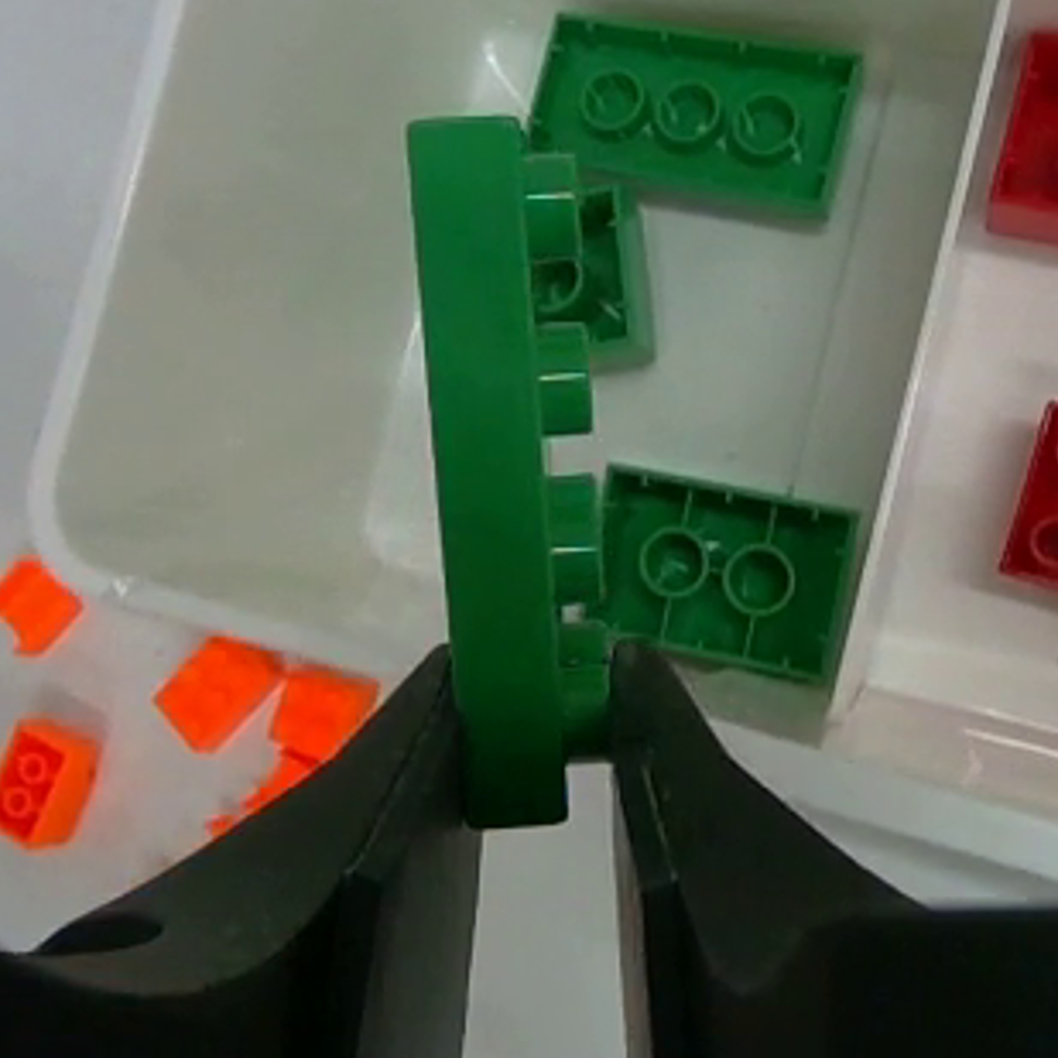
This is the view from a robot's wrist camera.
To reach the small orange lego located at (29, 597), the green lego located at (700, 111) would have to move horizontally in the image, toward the left.
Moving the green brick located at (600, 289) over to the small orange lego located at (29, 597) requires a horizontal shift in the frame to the left.
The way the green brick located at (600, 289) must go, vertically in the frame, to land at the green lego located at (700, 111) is up.
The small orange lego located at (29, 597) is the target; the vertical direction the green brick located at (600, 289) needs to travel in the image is down.
